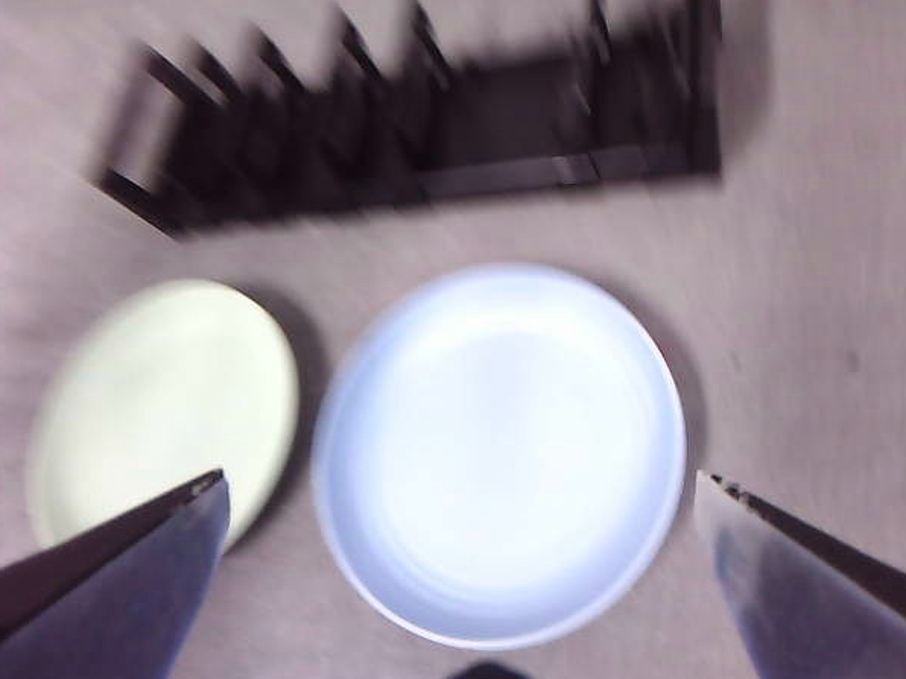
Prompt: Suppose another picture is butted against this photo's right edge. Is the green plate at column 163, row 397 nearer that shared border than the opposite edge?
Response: no

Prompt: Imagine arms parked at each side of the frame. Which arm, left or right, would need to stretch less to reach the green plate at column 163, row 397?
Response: left

